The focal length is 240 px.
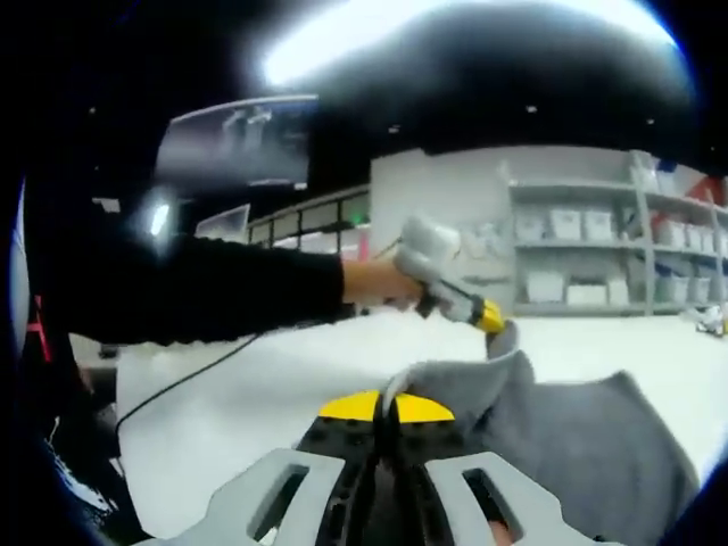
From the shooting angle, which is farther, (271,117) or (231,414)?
(271,117)

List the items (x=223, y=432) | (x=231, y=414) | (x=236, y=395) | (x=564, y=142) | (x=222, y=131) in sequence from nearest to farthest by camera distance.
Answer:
(x=223, y=432)
(x=231, y=414)
(x=236, y=395)
(x=222, y=131)
(x=564, y=142)

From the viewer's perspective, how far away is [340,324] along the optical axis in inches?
36.37

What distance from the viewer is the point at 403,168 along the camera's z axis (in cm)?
346.2

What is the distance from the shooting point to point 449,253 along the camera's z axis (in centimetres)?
28.3

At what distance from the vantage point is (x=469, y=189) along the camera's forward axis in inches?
118.09

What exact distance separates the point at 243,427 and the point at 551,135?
12.682 feet

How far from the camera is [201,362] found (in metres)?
0.39

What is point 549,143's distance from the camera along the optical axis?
2.26 meters

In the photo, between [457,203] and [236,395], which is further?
[457,203]

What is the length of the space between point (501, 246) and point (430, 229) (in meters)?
3.01

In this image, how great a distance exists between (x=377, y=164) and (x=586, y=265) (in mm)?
3438

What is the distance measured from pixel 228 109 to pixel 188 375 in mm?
828

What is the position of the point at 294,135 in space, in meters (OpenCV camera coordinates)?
(-0.257, -0.449, 0.602)

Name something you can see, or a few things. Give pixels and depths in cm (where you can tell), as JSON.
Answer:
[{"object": "towel", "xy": [569, 445]}, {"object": "black sleeve", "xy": [205, 290]}, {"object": "black cable", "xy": [193, 374]}, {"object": "table", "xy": [228, 398], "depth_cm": 27.3}]

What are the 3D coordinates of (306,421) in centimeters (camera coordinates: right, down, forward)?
(-8.8, 16.8, 25.1)

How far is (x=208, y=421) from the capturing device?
0.673 ft

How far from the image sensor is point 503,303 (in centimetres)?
282.0
